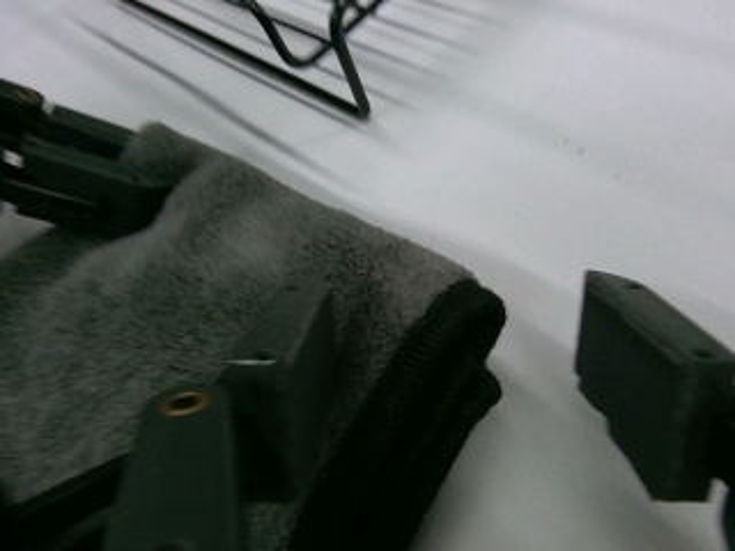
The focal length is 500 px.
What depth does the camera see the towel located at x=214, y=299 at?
11.8 centimetres from the camera.
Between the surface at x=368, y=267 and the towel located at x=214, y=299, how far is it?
Roughly 3.9 centimetres in a straight line.
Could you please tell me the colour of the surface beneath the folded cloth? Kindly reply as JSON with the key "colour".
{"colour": "white"}
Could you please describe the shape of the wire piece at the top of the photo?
Thin bars with bent, angular loops
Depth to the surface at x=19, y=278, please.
The camera is 15.2 centimetres from the surface at x=19, y=278.
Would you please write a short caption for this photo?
Robot grippers around a folded fuzzy cloth
